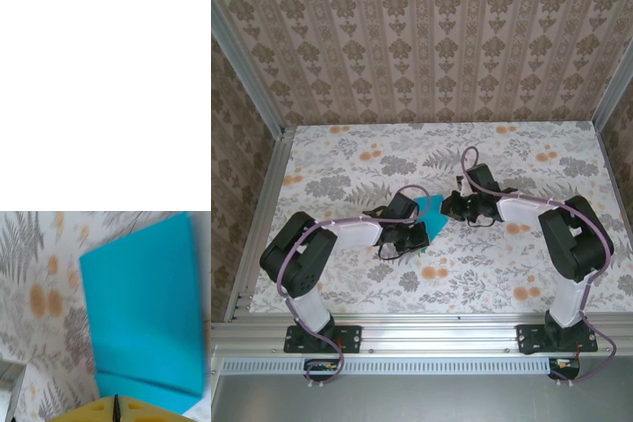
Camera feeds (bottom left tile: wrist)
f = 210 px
the paper at pixel (149, 300) distance from fingertips (inches):
2.6
